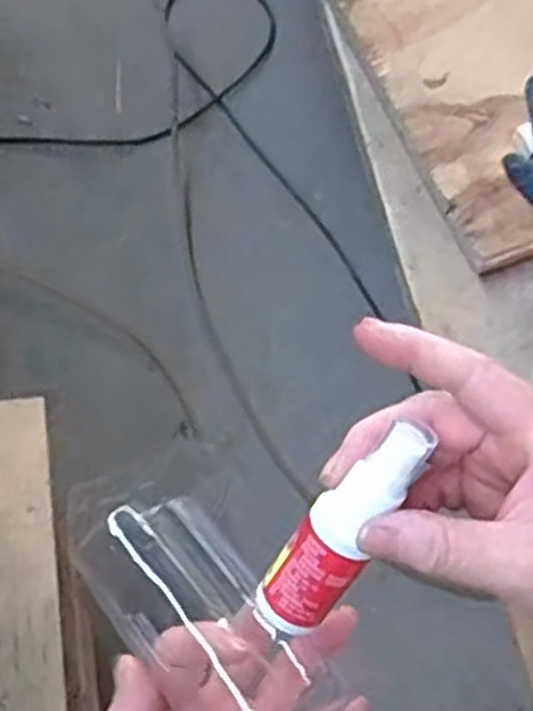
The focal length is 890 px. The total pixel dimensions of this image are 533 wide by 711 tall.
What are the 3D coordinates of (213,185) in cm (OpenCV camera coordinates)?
(-9.2, -28.5, 158.8)

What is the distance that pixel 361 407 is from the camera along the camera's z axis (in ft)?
4.39

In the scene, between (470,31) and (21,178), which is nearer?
(470,31)

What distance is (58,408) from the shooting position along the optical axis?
1.41m

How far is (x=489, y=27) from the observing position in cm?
96.4

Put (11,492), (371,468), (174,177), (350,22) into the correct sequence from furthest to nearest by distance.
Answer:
(174,177)
(350,22)
(11,492)
(371,468)

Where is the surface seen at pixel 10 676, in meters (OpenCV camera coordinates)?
(-0.220, 0.274, 0.726)

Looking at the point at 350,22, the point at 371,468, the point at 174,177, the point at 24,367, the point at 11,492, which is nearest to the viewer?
the point at 371,468

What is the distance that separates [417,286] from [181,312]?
0.71m

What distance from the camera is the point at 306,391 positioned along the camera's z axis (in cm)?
134.4

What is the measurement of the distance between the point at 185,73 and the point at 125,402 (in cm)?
66.7

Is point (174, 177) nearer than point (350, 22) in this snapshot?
No

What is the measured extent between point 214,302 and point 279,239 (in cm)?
20.4

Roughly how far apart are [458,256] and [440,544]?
0.57 meters

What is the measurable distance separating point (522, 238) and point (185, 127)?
92.9cm

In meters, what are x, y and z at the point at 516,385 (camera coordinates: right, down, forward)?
(0.087, 0.011, 0.315)

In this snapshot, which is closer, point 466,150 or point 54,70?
point 466,150

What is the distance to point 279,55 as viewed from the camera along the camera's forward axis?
71.67 inches

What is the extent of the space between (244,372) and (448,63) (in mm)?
576

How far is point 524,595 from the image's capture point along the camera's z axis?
0.30 metres

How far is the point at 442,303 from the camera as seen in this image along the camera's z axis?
827 mm

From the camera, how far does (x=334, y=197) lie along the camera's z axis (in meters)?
1.61

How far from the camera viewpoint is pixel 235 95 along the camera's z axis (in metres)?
1.74
